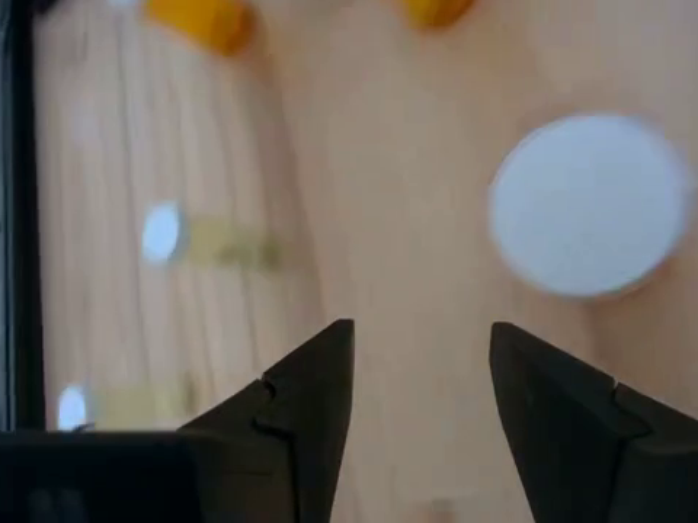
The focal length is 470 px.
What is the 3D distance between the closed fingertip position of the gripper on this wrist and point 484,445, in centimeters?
9.2

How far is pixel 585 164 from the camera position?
107 millimetres

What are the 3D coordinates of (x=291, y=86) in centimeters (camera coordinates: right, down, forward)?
(-3.1, -9.7, 26.4)

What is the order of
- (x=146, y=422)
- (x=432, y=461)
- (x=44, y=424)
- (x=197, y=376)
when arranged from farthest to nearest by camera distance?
(x=44, y=424), (x=197, y=376), (x=146, y=422), (x=432, y=461)

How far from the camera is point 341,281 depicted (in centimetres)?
22.7

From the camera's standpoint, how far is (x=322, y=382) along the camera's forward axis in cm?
7.5

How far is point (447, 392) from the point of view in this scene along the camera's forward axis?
7.45 inches

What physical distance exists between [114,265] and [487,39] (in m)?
0.283

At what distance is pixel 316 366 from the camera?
0.080m

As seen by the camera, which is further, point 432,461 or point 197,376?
point 197,376

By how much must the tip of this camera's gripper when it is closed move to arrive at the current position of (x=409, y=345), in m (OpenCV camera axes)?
(0.007, 0.016, 0.094)

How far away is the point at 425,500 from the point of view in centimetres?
18.9

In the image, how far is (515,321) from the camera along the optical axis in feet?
0.580

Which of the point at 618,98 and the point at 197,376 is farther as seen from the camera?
the point at 197,376

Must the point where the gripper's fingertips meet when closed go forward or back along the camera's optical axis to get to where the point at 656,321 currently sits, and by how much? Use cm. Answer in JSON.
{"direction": "forward", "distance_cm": 4.1}

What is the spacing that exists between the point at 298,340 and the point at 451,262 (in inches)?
3.50

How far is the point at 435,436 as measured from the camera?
7.46 inches

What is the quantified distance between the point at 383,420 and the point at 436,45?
0.559 ft

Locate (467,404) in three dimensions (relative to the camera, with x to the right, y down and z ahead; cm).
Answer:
(4.7, 5.7, 18.4)

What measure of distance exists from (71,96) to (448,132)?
352mm

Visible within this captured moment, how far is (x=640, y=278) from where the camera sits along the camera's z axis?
9.8 cm

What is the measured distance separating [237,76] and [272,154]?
6.4cm

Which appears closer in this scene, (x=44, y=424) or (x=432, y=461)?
(x=432, y=461)

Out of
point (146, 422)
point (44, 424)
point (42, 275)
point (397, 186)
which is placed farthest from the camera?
point (42, 275)

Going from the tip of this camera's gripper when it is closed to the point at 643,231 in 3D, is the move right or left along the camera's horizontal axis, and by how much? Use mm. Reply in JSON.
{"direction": "right", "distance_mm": 45}

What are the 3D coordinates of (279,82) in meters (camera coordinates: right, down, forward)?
(-0.038, -0.101, 0.269)

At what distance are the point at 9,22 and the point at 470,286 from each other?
1.658 ft
